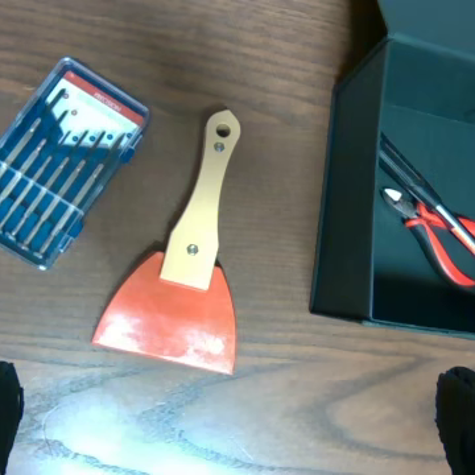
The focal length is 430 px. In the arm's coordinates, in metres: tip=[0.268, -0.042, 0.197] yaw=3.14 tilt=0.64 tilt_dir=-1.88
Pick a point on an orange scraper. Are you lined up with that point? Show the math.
Orange scraper: pixel (169, 314)
Where the gripper would land if lowered vertically: (162, 332)
Gap right in the image ≈ 0.004 m
Gap up in the image ≈ 0.012 m
Image right, in the arm's axes = (cos(yaw), sin(yaw)) = (cos(3.14), sin(3.14)) = (-1.000, 0.002)
Image up, in the arm's axes = (-sin(yaw), cos(yaw)) = (-0.002, -1.000)
Move = gap right × image right + gap up × image up = 0.004 × (-1.000, 0.002) + 0.012 × (-0.002, -1.000) = (-0.004, -0.012) m
New position = tip + move = (0.268, -0.042) + (-0.004, -0.012) = (0.264, -0.054) m
Length of the move = √((-0.004)² + (-0.012)²) = 0.013 m
Lined up (within 0.02 m)? 0.013 < 0.02, so yes
